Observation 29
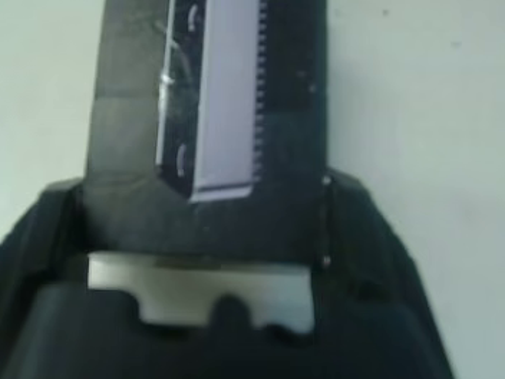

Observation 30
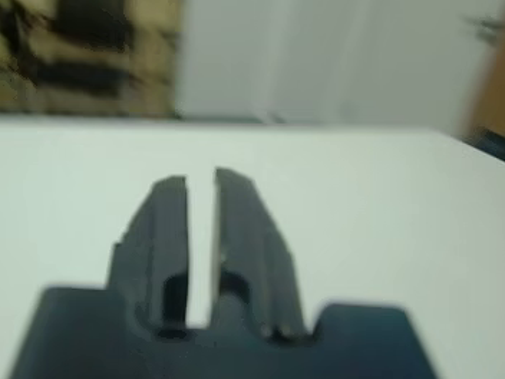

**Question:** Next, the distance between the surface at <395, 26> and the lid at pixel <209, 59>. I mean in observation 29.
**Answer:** Roughly 118 millimeters.

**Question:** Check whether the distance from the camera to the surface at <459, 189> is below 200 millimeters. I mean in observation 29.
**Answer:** yes

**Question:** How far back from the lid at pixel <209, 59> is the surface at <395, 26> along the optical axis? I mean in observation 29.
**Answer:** Just about 88 millimeters.

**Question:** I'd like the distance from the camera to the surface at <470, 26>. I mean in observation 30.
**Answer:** The surface at <470, 26> sits about 2316 millimeters away.

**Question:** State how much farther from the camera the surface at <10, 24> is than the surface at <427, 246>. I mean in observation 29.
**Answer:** That's about 34 millimeters.

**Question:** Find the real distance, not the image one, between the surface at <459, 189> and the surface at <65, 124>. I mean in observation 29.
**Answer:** Estimated: 141 millimeters.

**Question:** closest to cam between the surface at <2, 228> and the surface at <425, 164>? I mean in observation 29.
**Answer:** The surface at <2, 228> is in front.

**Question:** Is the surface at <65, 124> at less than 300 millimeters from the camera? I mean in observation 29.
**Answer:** yes

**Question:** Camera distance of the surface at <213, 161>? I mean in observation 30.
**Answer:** Around 598 millimeters.

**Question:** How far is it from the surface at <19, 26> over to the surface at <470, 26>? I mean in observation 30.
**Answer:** Roughly 2334 millimeters.

